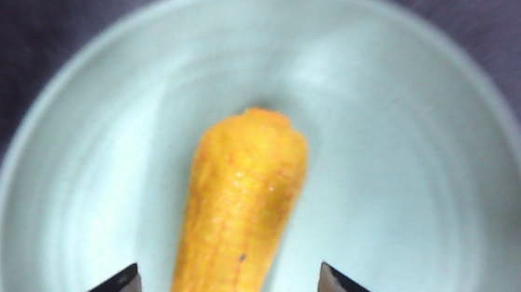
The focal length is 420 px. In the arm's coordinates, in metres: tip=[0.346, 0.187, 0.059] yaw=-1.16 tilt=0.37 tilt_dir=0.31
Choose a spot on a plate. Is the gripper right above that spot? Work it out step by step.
Plate: at (408, 206)
Where the gripper would land: (230, 270)
Offset right in the picture ≈ 0.076 m
Offset up in the picture ≈ 0.021 m
Picture right, in the arm's axes = (cos(yaw), sin(yaw)) = (cos(-1.16), sin(-1.16)) = (0.399, -0.917)
Picture up, in the arm's axes = (-sin(yaw), cos(yaw)) = (0.917, 0.399)
Move = offset right × picture right + offset up × picture up = 0.076 × (0.399, -0.917) + 0.021 × (0.917, 0.399) = (0.050, -0.061) m
New position = tip + move = (0.346, 0.187) + (0.050, -0.061) = (0.396, 0.126) m
Length of the move = √(0.050² + (-0.061)²) = 0.079 m
Lined up (within 0.02 m)? 0.079 ≥ 0.02, so no
